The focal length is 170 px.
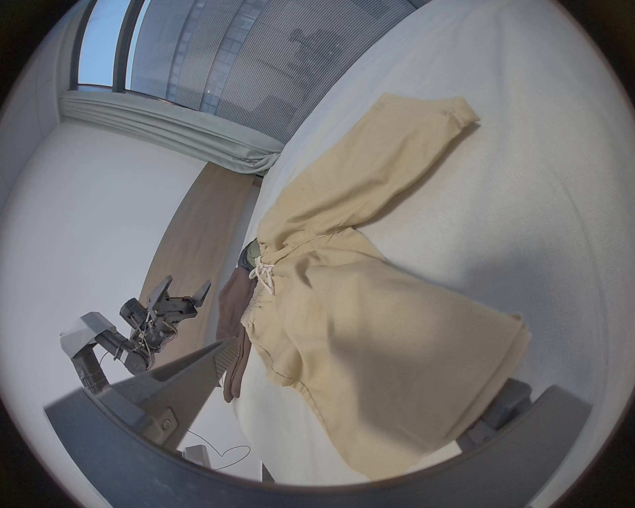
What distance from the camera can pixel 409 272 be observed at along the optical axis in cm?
13.1

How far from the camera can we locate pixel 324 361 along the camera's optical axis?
0.535 feet

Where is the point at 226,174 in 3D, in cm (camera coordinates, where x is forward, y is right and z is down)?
(111.3, -67.8, -58.2)

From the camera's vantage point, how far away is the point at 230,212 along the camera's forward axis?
41.20 inches

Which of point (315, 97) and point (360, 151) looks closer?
point (360, 151)

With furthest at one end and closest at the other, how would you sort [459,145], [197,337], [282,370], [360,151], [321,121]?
[197,337], [321,121], [360,151], [282,370], [459,145]

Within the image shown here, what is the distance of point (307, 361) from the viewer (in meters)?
0.170

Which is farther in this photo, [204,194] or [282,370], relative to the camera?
[204,194]

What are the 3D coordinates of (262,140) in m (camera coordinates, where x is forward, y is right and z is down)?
(1.032, -0.390, -0.781)

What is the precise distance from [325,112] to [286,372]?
75.5cm

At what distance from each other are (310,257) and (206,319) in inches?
34.64

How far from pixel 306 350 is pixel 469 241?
0.176 m

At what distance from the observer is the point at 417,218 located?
0.137 metres

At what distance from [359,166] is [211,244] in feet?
3.265

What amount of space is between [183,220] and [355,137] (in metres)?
1.079

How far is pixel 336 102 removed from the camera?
0.465 meters

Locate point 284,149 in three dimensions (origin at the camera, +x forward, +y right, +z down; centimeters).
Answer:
(103.4, -23.1, -69.1)

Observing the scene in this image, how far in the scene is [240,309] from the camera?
1.494ft

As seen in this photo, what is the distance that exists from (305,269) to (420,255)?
13.3 centimetres

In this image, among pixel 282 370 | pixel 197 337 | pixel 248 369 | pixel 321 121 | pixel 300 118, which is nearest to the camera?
pixel 282 370

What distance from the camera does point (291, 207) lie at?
0.322 metres

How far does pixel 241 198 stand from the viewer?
1.120 metres
